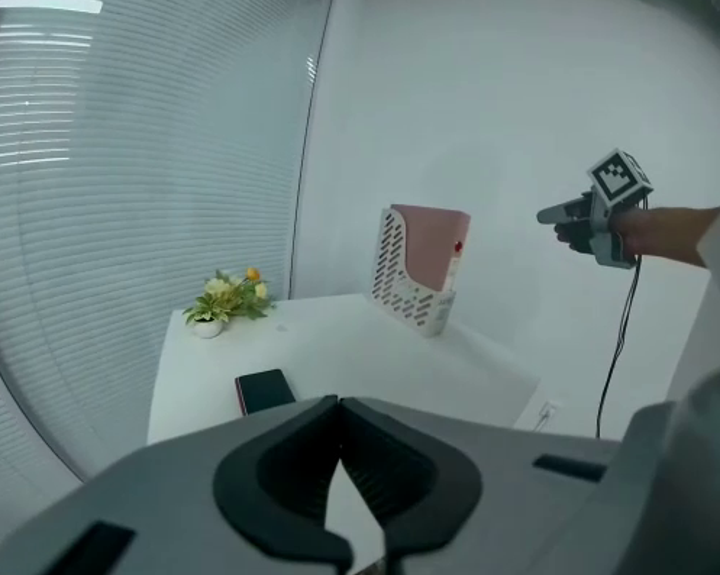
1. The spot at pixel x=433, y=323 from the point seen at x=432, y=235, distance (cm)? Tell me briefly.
Close to 24.1 cm.
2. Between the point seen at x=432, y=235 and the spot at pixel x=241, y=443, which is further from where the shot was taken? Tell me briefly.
The point seen at x=432, y=235, by depth.
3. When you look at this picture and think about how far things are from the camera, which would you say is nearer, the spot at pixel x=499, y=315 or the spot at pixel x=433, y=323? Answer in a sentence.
That would be the spot at pixel x=433, y=323.
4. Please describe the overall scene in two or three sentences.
A white table stands in the corner of a pale room, holding flowers in a small white pot, a dark flat rectangular object, and a perforated white holder with a pink item inside. Window blinds cover the left side, while an arm on the right extends a handheld device topped with a black-and-white marker cube. The dark jaws of a gripper appear in the foreground.
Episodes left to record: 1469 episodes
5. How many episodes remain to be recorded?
There are 1469 episodes left to record.
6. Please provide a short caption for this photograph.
White table beside window blinds
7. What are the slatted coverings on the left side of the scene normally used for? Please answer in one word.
Shading
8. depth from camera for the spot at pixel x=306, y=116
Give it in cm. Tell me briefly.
Looks like 78.0 cm.
